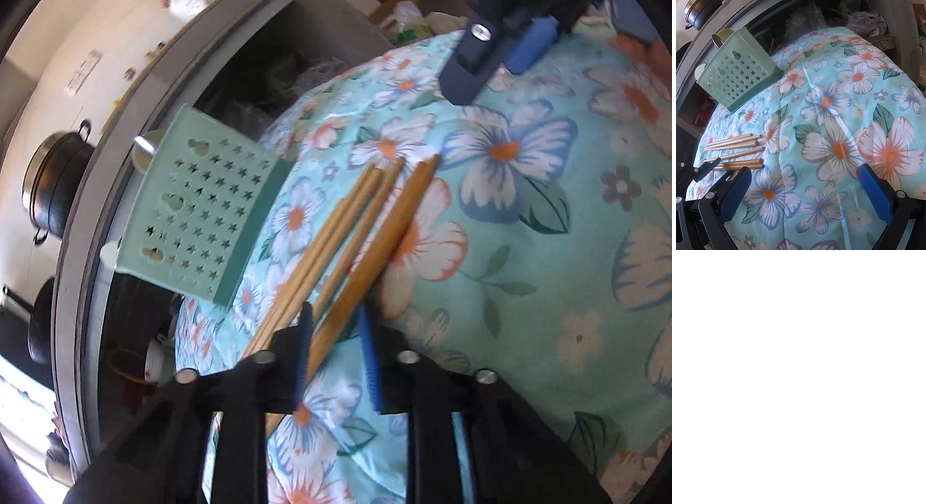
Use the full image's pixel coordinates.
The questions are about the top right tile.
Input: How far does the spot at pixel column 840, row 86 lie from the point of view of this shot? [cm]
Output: 16.4 cm
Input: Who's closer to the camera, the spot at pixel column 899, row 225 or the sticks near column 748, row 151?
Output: the spot at pixel column 899, row 225
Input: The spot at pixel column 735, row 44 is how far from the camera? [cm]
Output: 19.4 cm
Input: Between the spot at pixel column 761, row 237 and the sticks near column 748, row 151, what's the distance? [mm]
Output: 118 mm
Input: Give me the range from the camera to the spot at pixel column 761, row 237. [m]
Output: 0.091 m
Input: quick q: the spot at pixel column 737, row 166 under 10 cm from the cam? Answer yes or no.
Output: no
